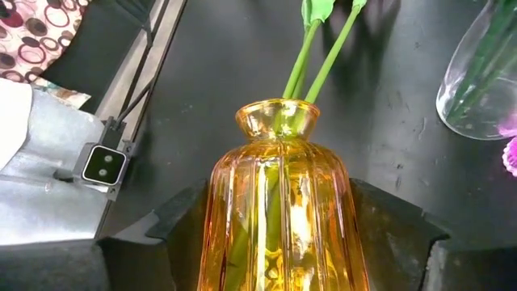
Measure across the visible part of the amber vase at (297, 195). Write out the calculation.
Actual size ≈ 4.7 cm
Edge pixels: (209, 195), (350, 195)
Size in the image = 350 - 209 = 141 px
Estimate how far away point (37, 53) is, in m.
1.610
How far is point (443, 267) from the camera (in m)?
0.054
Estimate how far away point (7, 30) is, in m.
1.499
